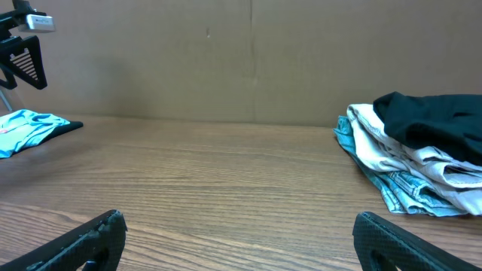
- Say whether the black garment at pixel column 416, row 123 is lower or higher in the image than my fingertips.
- Higher.
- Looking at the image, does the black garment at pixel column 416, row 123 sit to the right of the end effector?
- Yes.
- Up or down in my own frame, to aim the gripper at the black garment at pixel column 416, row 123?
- Down.
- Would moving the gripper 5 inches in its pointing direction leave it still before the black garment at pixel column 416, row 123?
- Yes.
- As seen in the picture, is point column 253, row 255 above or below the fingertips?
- Below.
